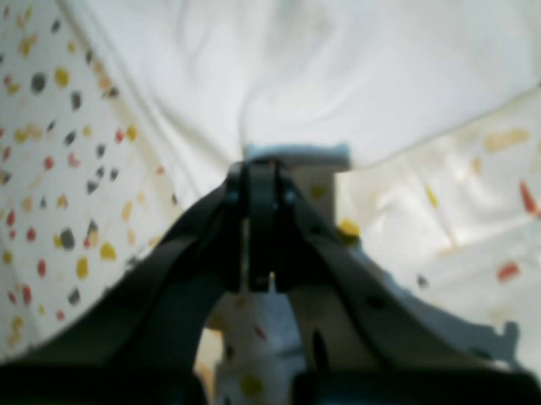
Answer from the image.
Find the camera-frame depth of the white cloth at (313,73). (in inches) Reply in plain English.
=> The camera is 5.1 inches from the white cloth at (313,73).
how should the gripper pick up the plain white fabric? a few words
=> pinch a fold and lift gently
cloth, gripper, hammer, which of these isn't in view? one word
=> hammer
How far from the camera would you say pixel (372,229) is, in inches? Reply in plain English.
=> The camera is 4.8 inches from pixel (372,229).
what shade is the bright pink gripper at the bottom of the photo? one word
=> black
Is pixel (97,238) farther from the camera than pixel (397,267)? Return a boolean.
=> true
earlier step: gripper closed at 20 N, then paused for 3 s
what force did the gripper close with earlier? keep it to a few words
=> it closed at 20 N
